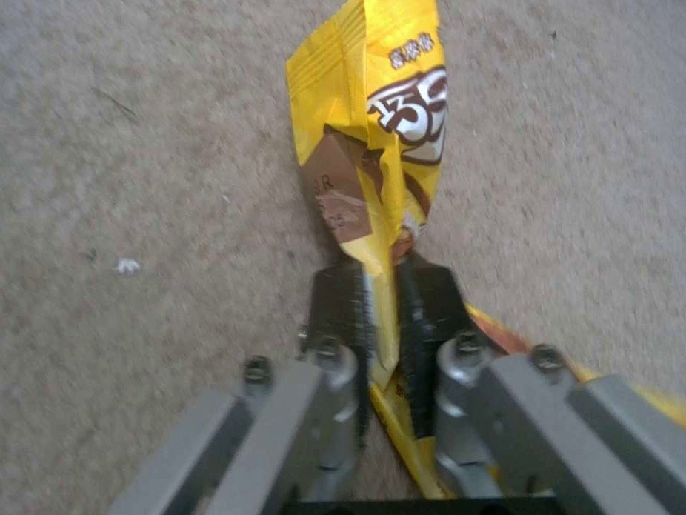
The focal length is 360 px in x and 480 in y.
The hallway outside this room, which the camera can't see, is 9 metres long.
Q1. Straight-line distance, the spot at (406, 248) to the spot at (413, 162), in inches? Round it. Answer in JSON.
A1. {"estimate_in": 1}

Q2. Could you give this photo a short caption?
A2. A robotic gripper holds a crumpled wrapper above a speckled, greyish-brown surface.

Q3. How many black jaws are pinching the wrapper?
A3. Two black jaws are pinching the wrapper.

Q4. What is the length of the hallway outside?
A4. 9 metres.

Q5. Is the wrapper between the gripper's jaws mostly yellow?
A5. Yes, the wrapper is mostly yellow, with some brown and white on it.

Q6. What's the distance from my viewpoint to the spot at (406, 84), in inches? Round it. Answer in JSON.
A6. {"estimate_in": 4}

